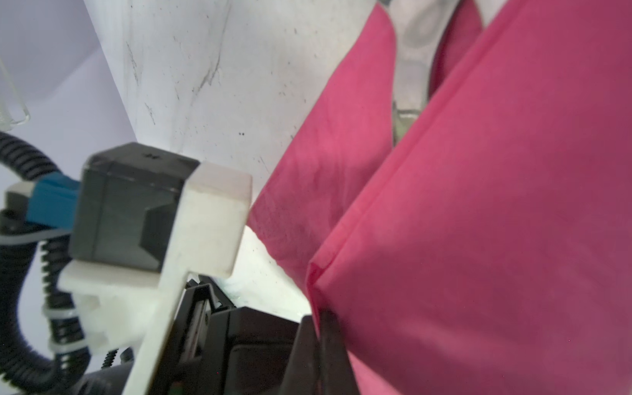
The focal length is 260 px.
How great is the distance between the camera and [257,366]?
10.9 centimetres

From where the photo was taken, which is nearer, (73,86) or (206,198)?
(206,198)

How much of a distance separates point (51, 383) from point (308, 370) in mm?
98

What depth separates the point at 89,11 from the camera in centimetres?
37.9

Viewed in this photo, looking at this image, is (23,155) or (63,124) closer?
(23,155)

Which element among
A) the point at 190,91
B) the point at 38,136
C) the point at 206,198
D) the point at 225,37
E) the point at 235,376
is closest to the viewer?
the point at 206,198

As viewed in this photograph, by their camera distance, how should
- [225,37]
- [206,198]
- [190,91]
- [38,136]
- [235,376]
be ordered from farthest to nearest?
1. [38,136]
2. [190,91]
3. [225,37]
4. [235,376]
5. [206,198]

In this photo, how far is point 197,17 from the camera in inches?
6.00

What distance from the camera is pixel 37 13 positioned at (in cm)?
36.6

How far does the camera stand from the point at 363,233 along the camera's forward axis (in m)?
0.084

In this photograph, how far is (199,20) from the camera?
15.3cm

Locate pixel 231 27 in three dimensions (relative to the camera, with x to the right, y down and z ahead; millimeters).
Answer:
(-45, -85, 132)

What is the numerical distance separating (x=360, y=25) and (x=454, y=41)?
0.032 meters

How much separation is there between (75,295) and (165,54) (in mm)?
201

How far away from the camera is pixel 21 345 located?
99 millimetres

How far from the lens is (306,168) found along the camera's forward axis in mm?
119

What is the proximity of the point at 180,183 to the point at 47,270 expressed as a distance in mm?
55

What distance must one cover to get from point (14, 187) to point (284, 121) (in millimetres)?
97

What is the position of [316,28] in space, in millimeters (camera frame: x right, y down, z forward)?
(0, -60, 94)

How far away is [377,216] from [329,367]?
4.1cm

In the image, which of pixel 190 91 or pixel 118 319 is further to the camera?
pixel 190 91

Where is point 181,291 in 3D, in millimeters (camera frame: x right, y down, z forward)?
(-41, 26, 81)

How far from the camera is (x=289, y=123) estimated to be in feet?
0.420
